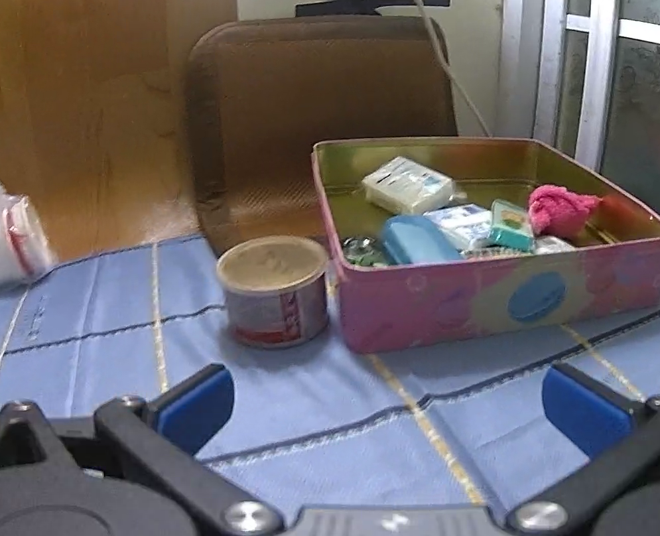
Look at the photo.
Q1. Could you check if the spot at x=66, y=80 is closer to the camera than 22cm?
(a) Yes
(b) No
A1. (b)

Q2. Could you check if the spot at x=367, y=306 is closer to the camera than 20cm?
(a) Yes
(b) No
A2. (b)

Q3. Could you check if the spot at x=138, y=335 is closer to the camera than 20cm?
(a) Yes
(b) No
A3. (b)

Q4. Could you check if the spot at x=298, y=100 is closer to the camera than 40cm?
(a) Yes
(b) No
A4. (b)

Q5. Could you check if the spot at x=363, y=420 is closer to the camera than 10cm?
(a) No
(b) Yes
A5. (a)

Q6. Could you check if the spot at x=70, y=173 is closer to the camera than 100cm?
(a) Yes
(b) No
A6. (a)

